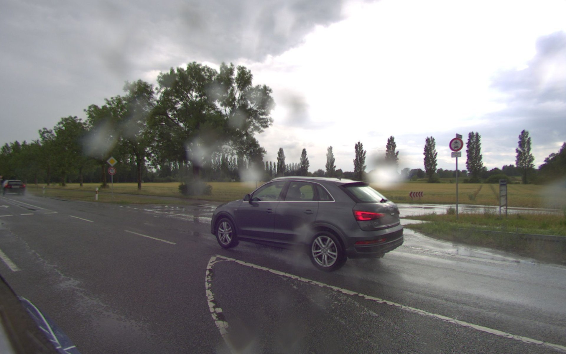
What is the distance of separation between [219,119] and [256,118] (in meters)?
5.62

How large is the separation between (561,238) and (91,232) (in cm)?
1180

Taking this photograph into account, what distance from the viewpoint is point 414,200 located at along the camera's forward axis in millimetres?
4067

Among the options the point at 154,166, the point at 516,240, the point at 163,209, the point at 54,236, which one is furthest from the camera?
the point at 154,166

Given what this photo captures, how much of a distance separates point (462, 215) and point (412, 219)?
0.58 meters

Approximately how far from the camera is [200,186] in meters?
28.4

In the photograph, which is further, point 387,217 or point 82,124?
point 82,124

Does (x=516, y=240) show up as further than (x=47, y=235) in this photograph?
No

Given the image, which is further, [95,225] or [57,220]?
[57,220]

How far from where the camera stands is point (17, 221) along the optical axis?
10.9m

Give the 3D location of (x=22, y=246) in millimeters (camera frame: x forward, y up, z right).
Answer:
(6682, -1552, -5822)

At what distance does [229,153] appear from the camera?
34.5 m

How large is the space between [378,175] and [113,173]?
24424mm

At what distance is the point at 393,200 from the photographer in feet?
14.0

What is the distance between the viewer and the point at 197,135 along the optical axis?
24.2m

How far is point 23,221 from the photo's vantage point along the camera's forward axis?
10819 millimetres

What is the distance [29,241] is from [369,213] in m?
8.05

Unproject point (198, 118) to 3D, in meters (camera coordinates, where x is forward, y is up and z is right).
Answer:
(25.34, 4.83, -6.87)

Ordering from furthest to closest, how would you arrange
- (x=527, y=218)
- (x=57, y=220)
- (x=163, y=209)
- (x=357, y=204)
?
(x=163, y=209), (x=527, y=218), (x=57, y=220), (x=357, y=204)

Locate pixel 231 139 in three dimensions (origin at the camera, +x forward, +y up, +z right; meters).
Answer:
(23.77, 2.89, -3.78)

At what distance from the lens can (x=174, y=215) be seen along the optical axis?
45.3 ft

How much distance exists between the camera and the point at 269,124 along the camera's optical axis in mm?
31451

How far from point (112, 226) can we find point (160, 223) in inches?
61.9
